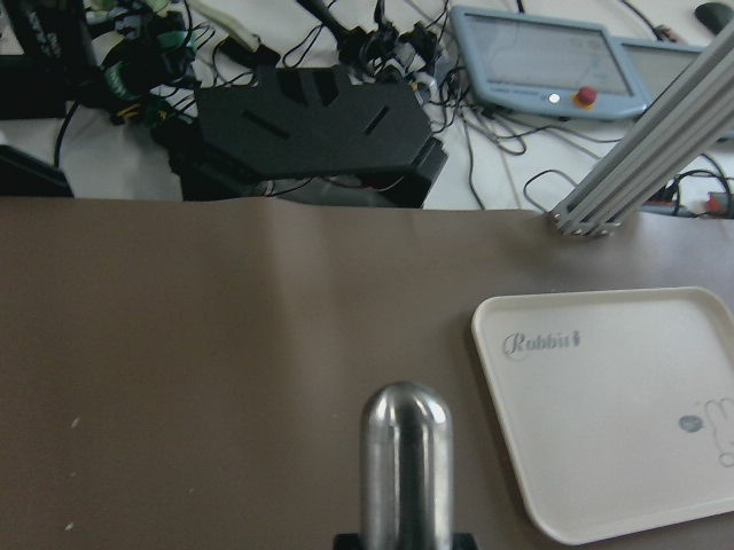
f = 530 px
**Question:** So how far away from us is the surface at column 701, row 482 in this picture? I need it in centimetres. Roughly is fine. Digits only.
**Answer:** 48

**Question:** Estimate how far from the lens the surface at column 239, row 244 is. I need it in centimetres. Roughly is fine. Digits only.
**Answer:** 48

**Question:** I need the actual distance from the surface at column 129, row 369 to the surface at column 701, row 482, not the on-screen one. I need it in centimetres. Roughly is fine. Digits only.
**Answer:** 51

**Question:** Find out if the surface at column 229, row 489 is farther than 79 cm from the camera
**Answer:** No.

